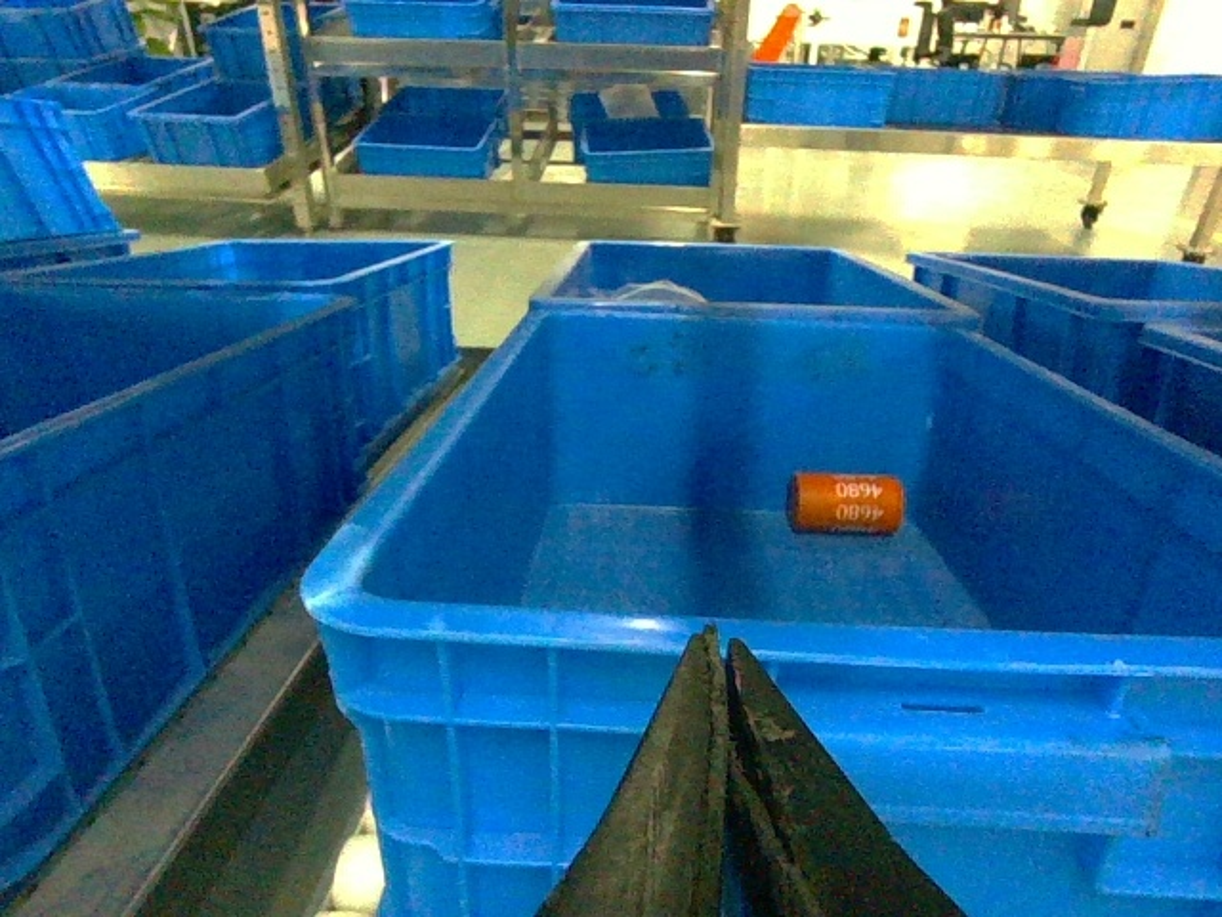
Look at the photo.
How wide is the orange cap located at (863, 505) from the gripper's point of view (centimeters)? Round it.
4 centimeters, roughly.
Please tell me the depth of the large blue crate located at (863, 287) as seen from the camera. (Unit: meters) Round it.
Depth: 0.86 meters.
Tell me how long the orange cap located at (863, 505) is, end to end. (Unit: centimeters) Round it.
Looks like 8 centimeters.
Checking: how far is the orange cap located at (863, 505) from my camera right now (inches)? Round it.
Around 22 inches.
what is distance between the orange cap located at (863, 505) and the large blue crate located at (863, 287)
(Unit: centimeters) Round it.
Best guess: 39 centimeters.
